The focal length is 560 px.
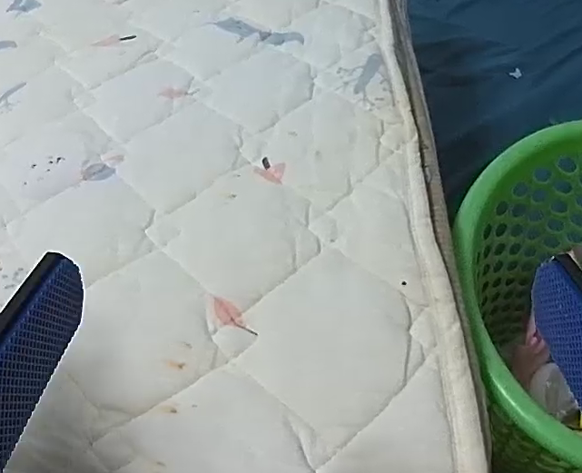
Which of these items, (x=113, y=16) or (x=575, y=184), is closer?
(x=575, y=184)

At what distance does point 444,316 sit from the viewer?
244mm

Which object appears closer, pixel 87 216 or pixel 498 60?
pixel 87 216

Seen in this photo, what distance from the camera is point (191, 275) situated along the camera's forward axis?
10.78 inches

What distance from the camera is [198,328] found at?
0.835 feet

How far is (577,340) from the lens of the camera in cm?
9.2

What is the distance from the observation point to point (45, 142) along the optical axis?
1.166ft

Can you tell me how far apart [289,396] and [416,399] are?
51mm

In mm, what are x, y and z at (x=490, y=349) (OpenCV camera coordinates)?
(95, 59, 259)

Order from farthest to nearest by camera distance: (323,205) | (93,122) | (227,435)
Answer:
(93,122) > (323,205) > (227,435)

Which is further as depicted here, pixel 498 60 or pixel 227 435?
pixel 498 60

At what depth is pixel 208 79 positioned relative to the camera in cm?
38.4

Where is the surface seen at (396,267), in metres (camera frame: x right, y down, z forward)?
(0.049, 0.015, 0.263)

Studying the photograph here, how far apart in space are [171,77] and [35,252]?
170mm

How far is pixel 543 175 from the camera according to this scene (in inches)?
14.38

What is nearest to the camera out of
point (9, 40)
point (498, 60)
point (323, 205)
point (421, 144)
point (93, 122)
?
point (323, 205)

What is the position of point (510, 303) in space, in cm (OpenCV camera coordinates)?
(18.5, 6.4, 45.5)

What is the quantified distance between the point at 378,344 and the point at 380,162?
11.6cm

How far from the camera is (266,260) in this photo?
0.907 ft

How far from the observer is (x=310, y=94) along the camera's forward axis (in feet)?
1.174

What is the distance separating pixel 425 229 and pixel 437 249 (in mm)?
14

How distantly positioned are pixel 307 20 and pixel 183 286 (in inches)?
10.13

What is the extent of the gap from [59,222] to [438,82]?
70.6 centimetres
